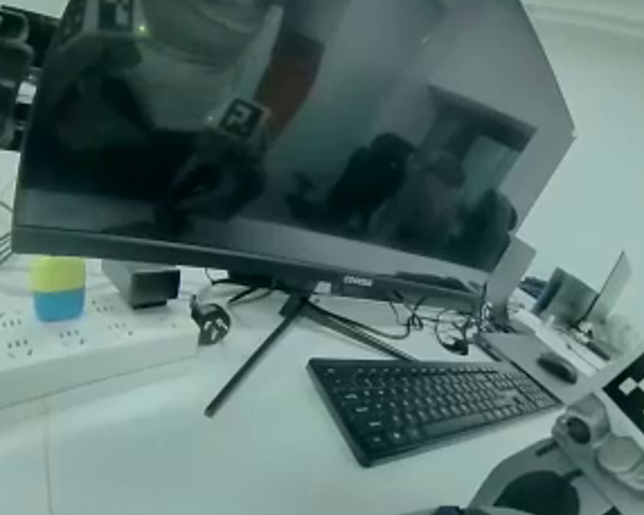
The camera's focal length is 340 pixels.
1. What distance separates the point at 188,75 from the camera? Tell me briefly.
The camera is 22.4 cm from the point at 188,75.
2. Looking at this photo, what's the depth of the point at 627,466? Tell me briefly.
Its depth is about 9.7 cm.
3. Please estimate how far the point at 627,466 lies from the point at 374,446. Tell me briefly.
I get 21.2 cm.
